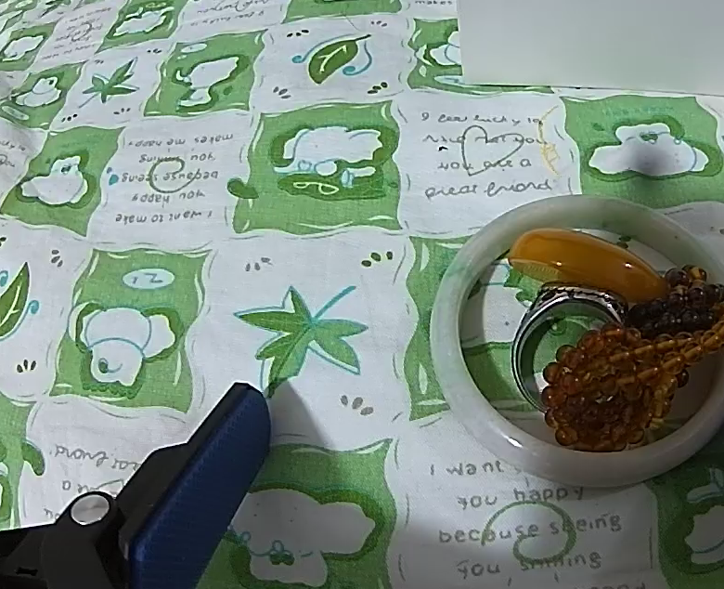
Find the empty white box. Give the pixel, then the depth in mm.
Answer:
(714, 4), 116 mm

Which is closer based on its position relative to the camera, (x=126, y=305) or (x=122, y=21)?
(x=126, y=305)

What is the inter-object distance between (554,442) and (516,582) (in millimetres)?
29

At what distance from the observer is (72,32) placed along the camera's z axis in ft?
0.782

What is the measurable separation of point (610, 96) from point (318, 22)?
10.8 cm

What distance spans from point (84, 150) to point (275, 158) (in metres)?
0.077

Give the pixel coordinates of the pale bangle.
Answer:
[590,340]

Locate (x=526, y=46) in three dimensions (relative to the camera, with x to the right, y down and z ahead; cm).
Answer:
(4.4, -6.9, 14.4)

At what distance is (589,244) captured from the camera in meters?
0.109

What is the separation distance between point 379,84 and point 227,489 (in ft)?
0.405

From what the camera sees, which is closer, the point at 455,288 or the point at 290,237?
the point at 455,288

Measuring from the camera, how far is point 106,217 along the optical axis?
16.1 cm

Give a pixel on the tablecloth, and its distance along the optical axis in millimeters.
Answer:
(333,534), 107 millimeters

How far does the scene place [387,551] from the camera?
103mm

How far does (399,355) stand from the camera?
0.405ft

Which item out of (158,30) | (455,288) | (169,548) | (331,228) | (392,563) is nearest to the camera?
(169,548)

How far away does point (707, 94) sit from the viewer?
142mm

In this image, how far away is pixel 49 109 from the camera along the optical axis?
0.664 feet

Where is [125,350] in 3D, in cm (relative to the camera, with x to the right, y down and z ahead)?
(-6.1, 1.5, 13.7)

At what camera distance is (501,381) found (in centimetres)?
11.6
